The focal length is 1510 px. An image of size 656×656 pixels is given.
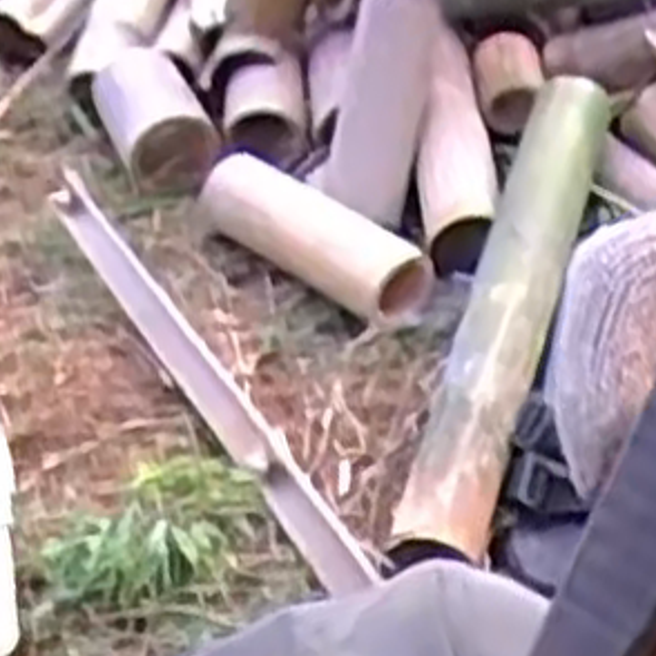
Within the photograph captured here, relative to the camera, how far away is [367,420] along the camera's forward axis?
1.03m

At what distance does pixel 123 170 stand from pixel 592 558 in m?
1.01

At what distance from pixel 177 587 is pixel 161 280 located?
0.30 metres

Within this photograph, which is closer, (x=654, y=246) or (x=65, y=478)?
(x=654, y=246)

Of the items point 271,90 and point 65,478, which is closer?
point 65,478

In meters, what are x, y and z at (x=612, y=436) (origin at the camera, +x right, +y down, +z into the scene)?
(0.057, 0.021, 0.304)

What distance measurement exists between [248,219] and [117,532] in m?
0.32

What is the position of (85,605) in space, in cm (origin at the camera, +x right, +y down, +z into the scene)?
(-14.7, 16.7, 92.6)

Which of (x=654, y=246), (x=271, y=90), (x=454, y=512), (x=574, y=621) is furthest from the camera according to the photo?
(x=271, y=90)

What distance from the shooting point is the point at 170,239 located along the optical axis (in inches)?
47.41

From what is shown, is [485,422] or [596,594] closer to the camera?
[596,594]

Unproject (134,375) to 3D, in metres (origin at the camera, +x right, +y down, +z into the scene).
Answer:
(-0.136, 0.033, 1.065)

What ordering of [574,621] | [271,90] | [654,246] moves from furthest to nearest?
[271,90], [654,246], [574,621]

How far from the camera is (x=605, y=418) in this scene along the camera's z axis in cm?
30.5

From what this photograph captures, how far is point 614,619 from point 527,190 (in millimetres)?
808

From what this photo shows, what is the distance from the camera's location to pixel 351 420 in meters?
1.03

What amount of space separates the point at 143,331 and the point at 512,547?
0.32 m

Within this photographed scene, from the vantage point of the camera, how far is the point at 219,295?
1133 mm

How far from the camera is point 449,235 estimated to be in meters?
1.12

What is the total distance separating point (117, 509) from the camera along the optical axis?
96.6 centimetres

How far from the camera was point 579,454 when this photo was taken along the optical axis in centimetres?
30.9

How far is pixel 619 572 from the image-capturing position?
0.954ft

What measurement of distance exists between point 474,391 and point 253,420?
6.28 inches
